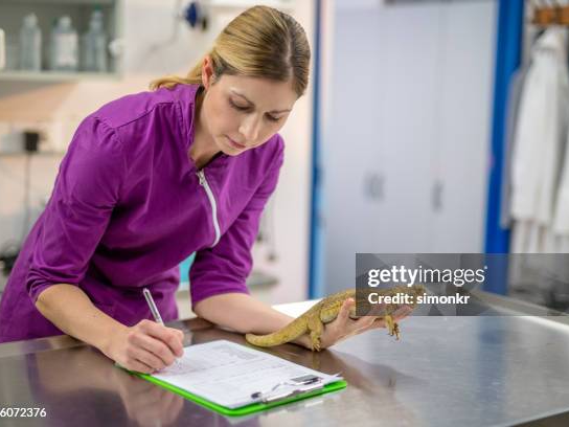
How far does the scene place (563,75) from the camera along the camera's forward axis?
3905 mm

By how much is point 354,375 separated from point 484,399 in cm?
24

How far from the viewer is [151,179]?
159 cm

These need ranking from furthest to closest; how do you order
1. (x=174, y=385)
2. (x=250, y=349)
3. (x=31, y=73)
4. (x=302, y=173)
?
(x=302, y=173)
(x=31, y=73)
(x=250, y=349)
(x=174, y=385)

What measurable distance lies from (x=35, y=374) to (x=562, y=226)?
3.00 m

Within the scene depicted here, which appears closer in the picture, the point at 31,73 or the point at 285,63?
the point at 285,63

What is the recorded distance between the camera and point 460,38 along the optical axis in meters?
4.67

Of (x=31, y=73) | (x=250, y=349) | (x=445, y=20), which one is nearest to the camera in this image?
(x=250, y=349)

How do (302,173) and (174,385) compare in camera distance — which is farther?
(302,173)

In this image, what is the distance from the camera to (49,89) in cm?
331

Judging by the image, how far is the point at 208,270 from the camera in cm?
188

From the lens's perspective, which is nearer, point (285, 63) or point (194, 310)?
point (285, 63)

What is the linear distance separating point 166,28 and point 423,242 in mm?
2253

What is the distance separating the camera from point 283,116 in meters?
1.56

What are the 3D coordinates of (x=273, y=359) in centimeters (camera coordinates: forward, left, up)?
(150, 2, -28)

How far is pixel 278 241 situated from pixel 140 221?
2.37m

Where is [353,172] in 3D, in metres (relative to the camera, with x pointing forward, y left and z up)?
(5.32, -0.46, 0.28)

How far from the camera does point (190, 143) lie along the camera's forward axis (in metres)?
1.62

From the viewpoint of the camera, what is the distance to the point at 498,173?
422cm

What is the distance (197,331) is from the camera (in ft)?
5.67

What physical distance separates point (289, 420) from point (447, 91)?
3.82 meters

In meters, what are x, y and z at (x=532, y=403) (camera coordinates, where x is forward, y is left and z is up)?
(1.29, -0.40, -0.31)

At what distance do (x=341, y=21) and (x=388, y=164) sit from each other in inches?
41.6
